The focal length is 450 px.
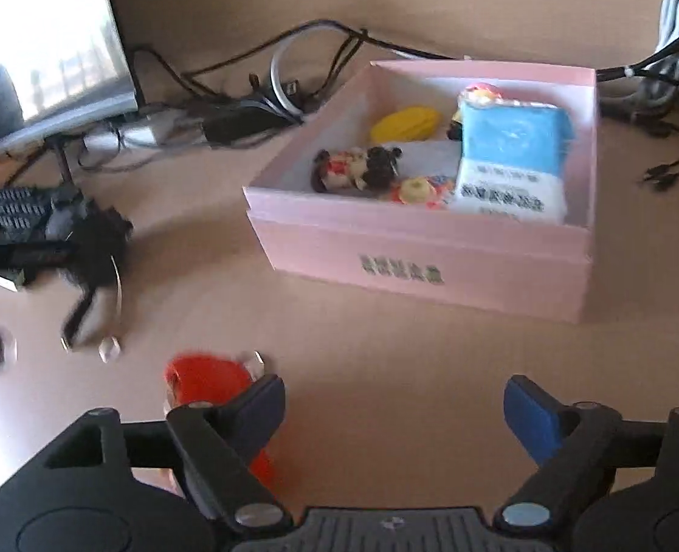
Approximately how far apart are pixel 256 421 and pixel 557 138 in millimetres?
220

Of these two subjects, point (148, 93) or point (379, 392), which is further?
point (148, 93)

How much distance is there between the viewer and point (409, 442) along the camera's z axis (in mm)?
205

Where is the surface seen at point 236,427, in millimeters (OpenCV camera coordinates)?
(-25, 35, 101)

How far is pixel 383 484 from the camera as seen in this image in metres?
0.194

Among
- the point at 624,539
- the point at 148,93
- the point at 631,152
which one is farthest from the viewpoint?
the point at 148,93

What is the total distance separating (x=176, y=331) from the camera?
0.301 metres

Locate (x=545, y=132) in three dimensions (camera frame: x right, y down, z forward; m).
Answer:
(0.116, -0.083, 0.231)

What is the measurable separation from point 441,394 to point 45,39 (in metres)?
0.545

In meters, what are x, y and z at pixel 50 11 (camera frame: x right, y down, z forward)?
(-0.330, -0.286, 0.360)

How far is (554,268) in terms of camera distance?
19.8 cm

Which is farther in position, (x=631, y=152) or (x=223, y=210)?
(x=223, y=210)

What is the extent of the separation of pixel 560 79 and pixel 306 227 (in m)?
0.226

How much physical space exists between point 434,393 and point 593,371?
0.083 m

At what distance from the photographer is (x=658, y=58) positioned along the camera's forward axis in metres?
0.276

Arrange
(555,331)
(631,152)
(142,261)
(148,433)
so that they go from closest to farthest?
(148,433) < (555,331) < (631,152) < (142,261)

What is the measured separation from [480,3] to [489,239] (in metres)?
0.278

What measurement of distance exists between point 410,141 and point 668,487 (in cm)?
34.4

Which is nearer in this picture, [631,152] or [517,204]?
[517,204]

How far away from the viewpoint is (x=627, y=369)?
19.3 centimetres

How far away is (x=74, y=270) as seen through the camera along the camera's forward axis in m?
0.324

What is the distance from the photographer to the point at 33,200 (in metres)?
0.453

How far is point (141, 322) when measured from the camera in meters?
0.317
